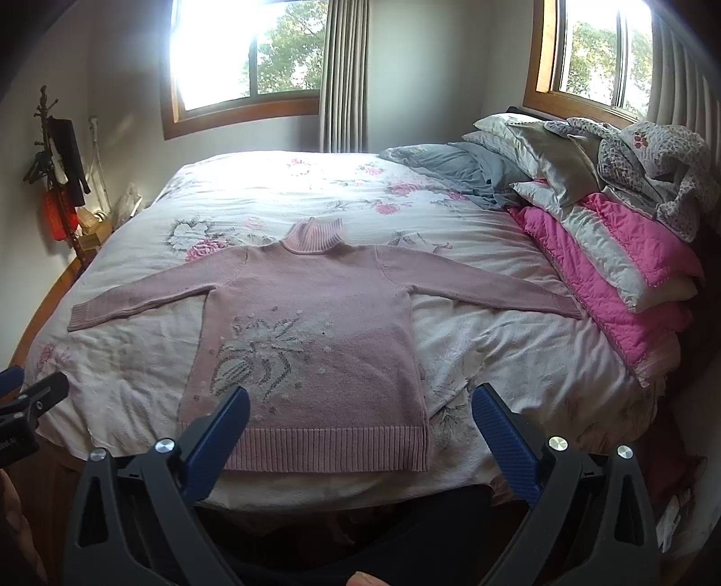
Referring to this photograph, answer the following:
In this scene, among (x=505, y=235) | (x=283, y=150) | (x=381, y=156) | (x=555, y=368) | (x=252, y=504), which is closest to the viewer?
(x=252, y=504)

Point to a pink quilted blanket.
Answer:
(609,271)

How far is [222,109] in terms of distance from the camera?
1.62 meters

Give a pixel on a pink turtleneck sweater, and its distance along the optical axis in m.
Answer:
(311, 325), 0.535 m

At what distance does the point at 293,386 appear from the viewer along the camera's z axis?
0.45m

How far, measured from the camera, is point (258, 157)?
1.23 meters

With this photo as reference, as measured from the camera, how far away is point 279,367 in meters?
0.47

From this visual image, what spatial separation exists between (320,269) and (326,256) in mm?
53

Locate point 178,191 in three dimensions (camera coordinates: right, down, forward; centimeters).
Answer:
(-78.3, -50.3, 93.0)

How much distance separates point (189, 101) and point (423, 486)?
2819 mm

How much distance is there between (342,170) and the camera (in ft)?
3.94

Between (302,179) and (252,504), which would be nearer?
(252,504)

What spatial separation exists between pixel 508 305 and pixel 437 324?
0.20m

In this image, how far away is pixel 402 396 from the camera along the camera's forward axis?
1.463ft

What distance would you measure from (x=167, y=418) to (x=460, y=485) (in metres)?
0.52

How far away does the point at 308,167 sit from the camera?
122.9 centimetres

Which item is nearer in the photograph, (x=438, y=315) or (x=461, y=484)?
(x=461, y=484)

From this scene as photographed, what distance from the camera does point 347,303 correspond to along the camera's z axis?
0.58 m

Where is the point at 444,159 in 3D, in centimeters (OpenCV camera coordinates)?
(40.2, -71.6, 115.8)
